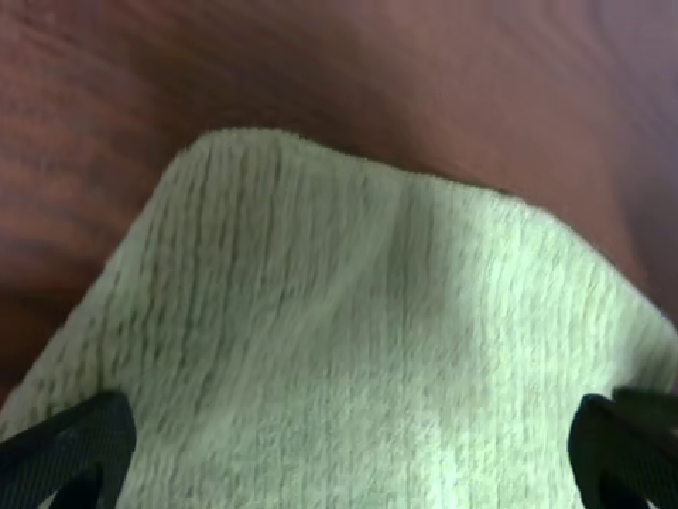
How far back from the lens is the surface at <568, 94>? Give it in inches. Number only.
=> 9.0
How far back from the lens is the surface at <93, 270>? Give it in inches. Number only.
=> 4.6
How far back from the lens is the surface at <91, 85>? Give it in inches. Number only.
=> 4.7
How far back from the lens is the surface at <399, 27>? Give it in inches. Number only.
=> 6.9
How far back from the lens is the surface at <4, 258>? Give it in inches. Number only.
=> 4.2
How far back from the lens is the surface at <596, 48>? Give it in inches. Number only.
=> 9.8
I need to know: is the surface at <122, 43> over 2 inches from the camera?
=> Yes.
